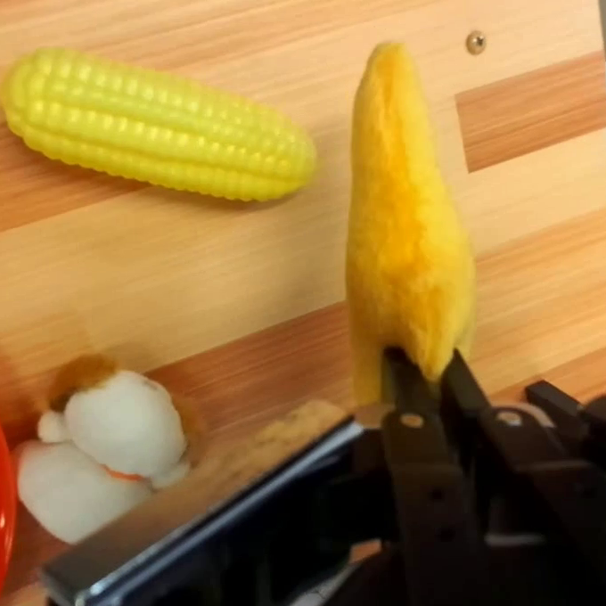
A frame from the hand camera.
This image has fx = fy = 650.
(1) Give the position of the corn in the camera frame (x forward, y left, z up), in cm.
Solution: 17.9, 5.2, 5.5
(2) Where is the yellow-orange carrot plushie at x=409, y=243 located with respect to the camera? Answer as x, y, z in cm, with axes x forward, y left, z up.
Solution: 16.0, -2.2, 1.9
